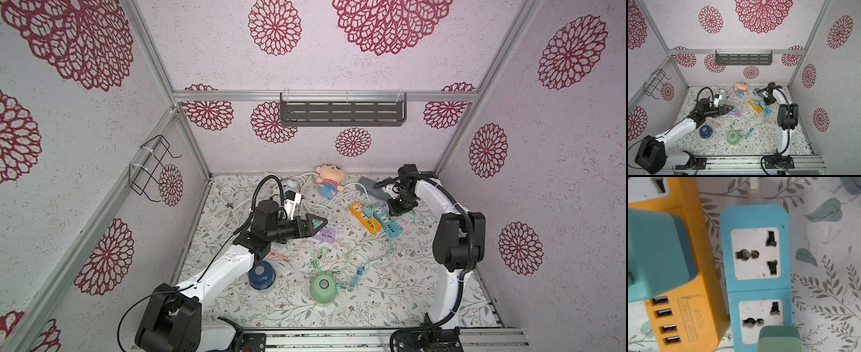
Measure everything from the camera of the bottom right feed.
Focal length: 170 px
distance from camera to the surface at (820, 203): 15 centimeters
the blue power strip @ (756, 216) vs the surface at (708, 249) nearer camera: the blue power strip @ (756, 216)
viewer distance to the surface at (755, 198): 15 centimeters
point-to-point distance the blue power strip @ (756, 216)–the surface at (708, 249): 5 centimeters
farther from camera (the surface at (805, 201) vs the surface at (769, 225)): the surface at (805, 201)
